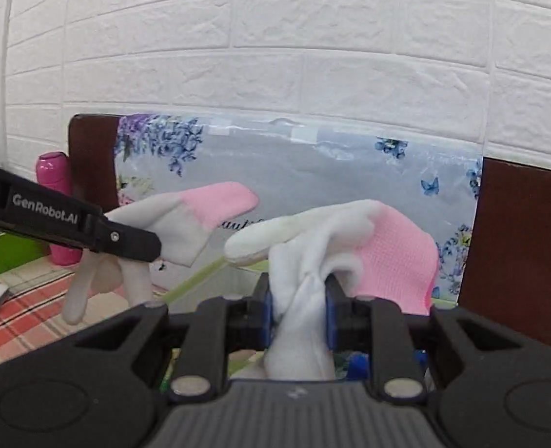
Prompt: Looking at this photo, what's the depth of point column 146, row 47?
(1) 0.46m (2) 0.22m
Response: (1) 0.46m

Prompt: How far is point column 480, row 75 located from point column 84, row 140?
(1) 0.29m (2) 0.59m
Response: (2) 0.59m

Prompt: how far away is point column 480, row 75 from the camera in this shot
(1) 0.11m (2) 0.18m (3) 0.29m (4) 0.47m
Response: (3) 0.29m

